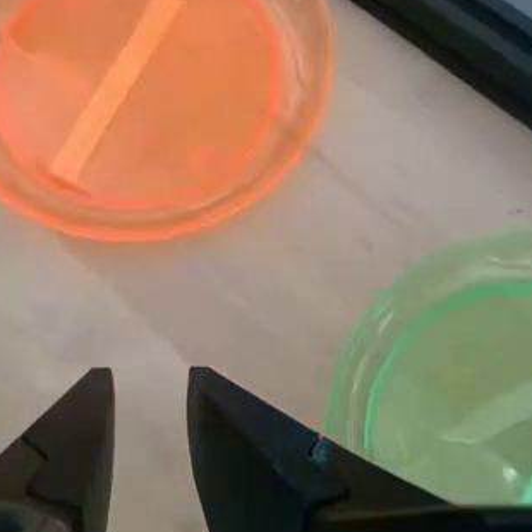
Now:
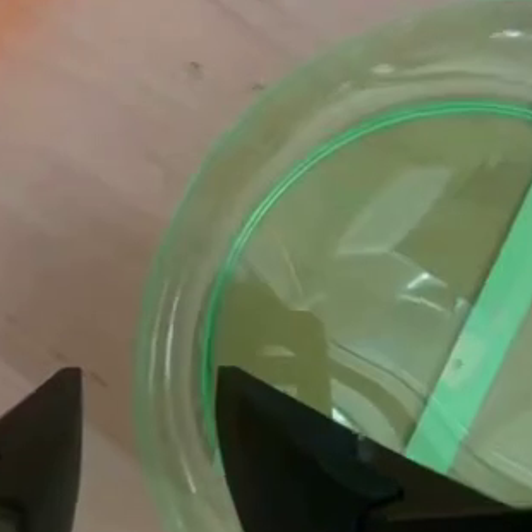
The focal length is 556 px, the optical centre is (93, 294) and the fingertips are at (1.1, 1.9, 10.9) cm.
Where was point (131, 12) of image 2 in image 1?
[330, 211]
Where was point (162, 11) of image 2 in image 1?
[349, 212]
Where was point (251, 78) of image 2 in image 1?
[404, 254]
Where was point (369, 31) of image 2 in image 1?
[483, 236]
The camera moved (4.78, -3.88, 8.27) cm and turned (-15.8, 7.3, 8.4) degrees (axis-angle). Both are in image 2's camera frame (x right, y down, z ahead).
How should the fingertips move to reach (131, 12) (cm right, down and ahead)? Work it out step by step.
Same point in image 1: (330, 211)
Lens distortion: small
Corrected for the turn = (330, 211) rotated by (15.8, -7.3, -8.4) degrees = (241, 20)
Parallax in x = 241 - 131 = 110 px
Pixels from centre = 241 - 93 = 148 px
Depth = (focal length · move right - pixels from centre · move ahead) / parallax = (556 · 4.78 - 148 · 8.27) / 110 = (2657.68 - 1223.96) / 110 = 1433.72 / 110 = 13.0 cm
Right of the camera = (x - centre x) · depth / focal length = (131 - 93) · 13.0 / 556 = 0.9 cm
Down from the camera = (y - centre y) · depth / focal length = (12 - 294) · 13.0 / 556 = -6.6 cm
Offset = (right, down, depth) - fingertips = (0.9, -6.6, 13.0) - (1.1, 1.9, 10.9) = (-0.2, -8.5, 2.1) cm
Between the fingers? no
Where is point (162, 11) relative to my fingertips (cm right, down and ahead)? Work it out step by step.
Same point in image 1: (349, 212)
Lens distortion: small
Corrected for the turn = (349, 212) rotated by (15.8, -7.3, -8.4) degrees = (260, 19)
Parallax in x = 260 - 162 = 98 px
Pixels from centre = 260 - 93 = 167 px
Depth = (focal length · move right - pixels from centre · move ahead) / parallax = (556 · 4.78 - 167 · 8.27) / 98 = (2657.68 - 1381.09) / 98 = 1276.59 / 98 = 13.0 cm
Right of the camera = (x - centre x) · depth / focal length = (162 - 93) · 13.0 / 556 = 1.6 cm
Down from the camera = (y - centre y) · depth / focal length = (11 - 294) · 13.0 / 556 = -6.6 cm
Offset = (right, down, depth) - fingertips = (1.6, -6.6, 13.0) - (1.1, 1.9, 10.9) = (0.5, -8.5, 2.1) cm
Between the fingers? no
